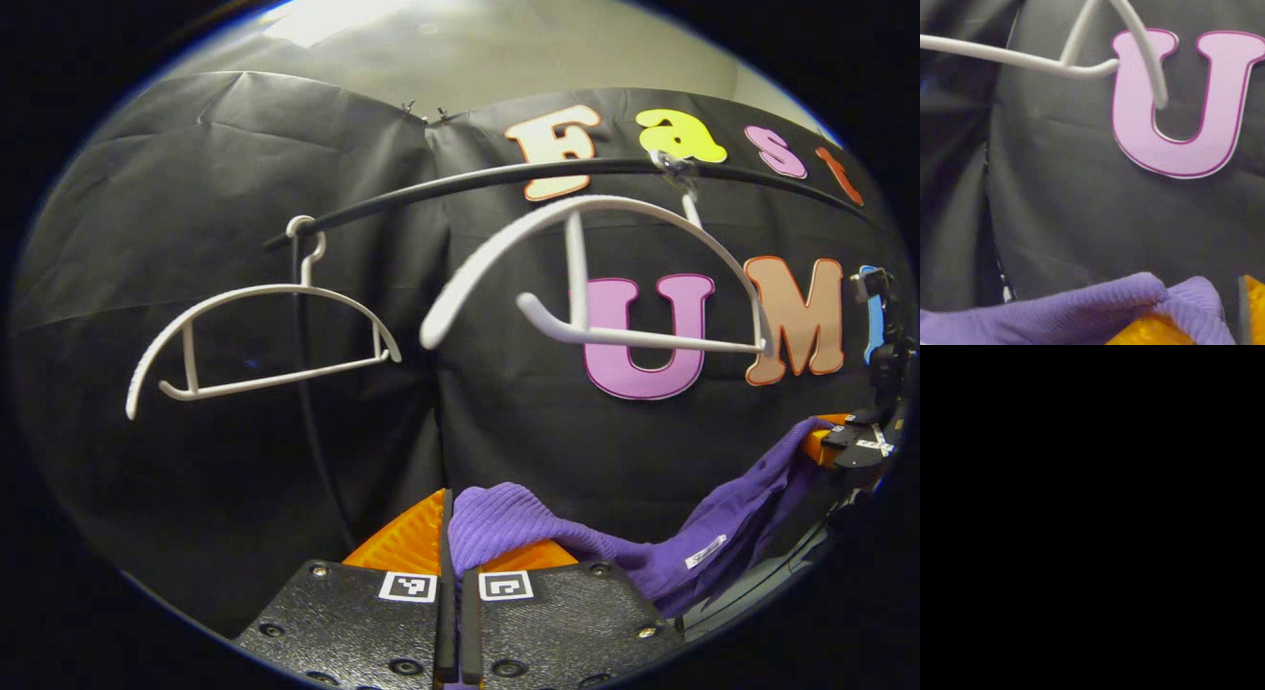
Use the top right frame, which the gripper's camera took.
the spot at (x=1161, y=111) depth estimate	451 millimetres
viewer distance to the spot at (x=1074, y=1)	542 millimetres
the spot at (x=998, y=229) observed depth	723 millimetres
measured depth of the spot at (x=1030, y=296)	710 millimetres
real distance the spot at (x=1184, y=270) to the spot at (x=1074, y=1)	651 millimetres
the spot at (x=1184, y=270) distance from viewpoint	449 millimetres
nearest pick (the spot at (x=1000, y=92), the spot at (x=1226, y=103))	the spot at (x=1226, y=103)
